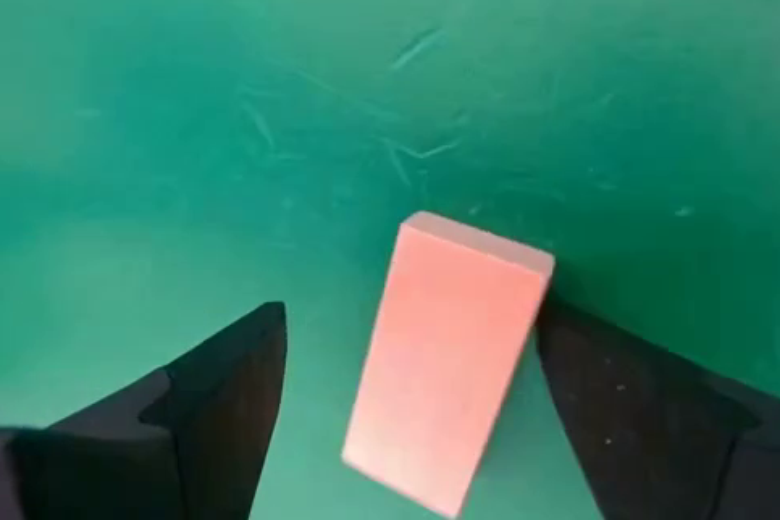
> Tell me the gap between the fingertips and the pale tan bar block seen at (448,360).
0.013 m
